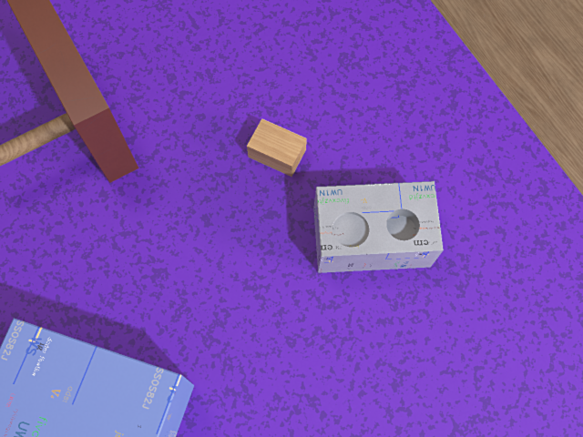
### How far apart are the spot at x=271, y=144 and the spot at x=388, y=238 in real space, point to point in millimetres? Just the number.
111

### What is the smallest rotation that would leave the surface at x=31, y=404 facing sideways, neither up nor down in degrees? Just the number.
90

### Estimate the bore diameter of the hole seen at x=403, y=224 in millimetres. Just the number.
22

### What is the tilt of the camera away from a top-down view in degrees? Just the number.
19

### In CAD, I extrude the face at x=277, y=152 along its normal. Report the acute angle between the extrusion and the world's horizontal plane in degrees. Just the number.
89

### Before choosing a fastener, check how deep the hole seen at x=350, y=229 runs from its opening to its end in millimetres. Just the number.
4

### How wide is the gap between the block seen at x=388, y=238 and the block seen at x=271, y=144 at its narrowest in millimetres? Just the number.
29

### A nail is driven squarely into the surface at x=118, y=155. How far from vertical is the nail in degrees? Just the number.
90

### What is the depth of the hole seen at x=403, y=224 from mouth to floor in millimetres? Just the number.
13

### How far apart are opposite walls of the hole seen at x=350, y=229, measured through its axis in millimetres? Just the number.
24

